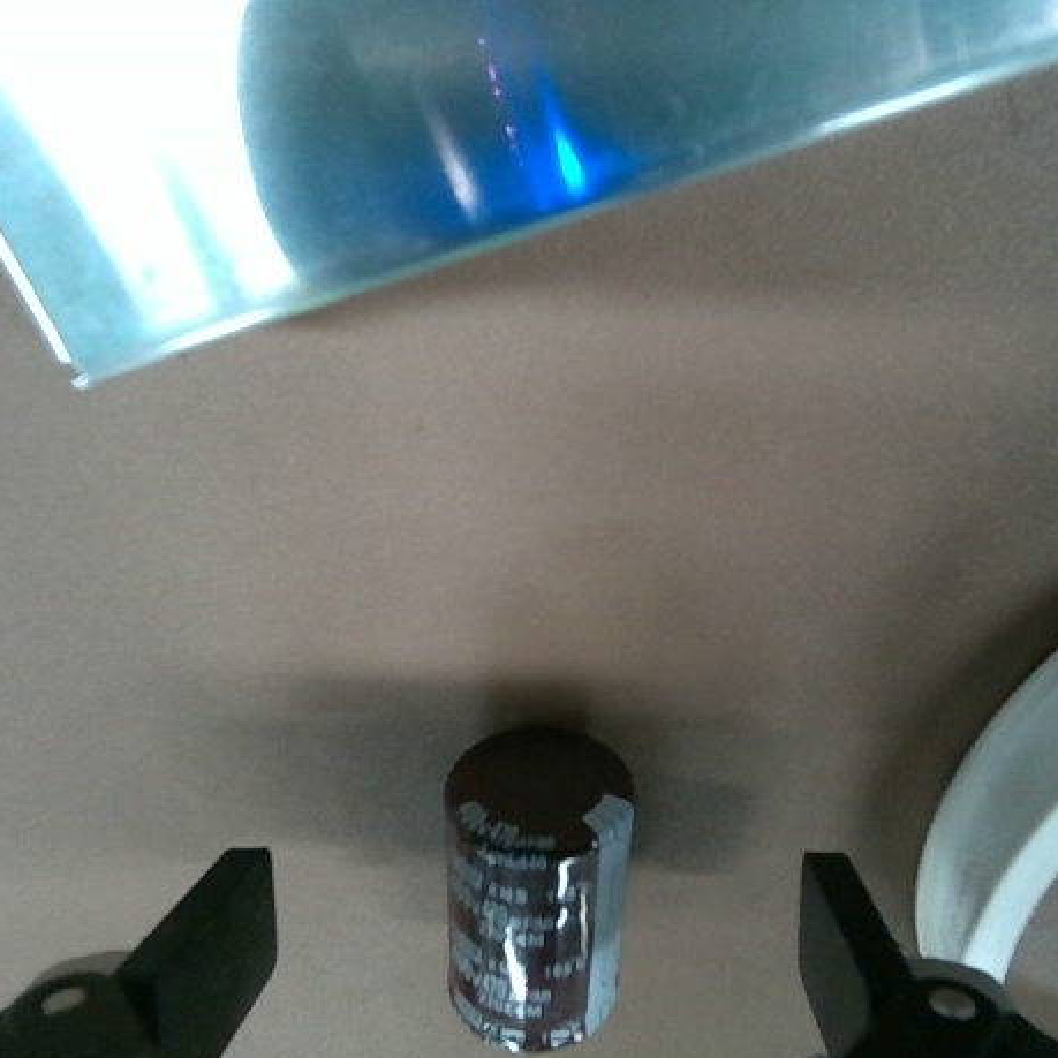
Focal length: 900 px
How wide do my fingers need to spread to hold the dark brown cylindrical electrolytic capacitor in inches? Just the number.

1.1

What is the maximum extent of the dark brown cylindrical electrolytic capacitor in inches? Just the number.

2.1

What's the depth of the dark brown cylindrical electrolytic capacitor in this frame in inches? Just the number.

5.3

